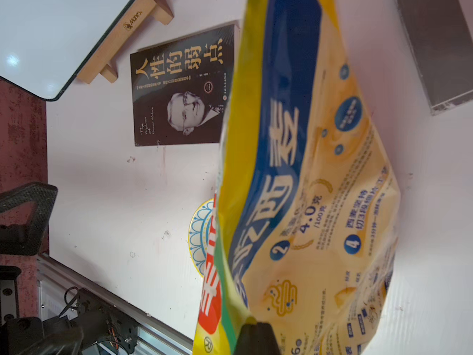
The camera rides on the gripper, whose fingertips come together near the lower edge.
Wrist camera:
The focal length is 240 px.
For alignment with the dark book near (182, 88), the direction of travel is left.
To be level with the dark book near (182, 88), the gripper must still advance 34.0 cm.
